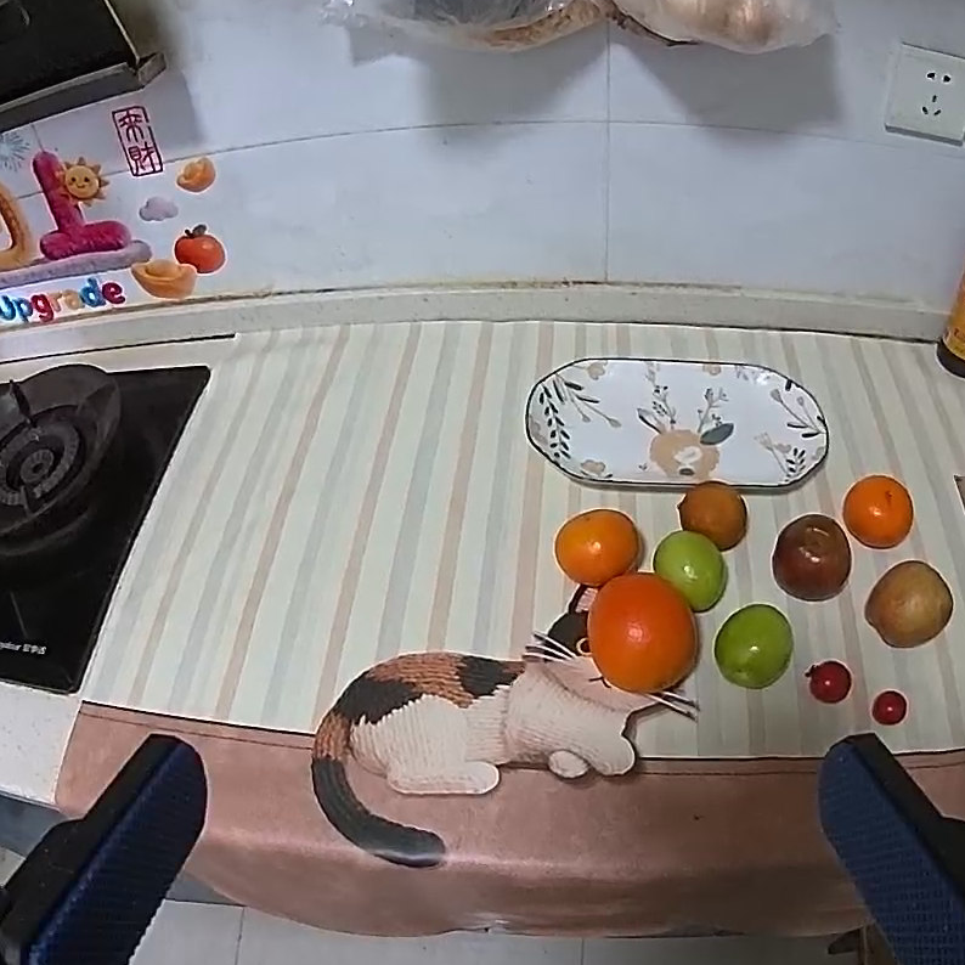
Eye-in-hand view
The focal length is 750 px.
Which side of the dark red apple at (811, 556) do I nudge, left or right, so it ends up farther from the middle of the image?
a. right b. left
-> b.
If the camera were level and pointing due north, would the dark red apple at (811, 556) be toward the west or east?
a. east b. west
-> a.
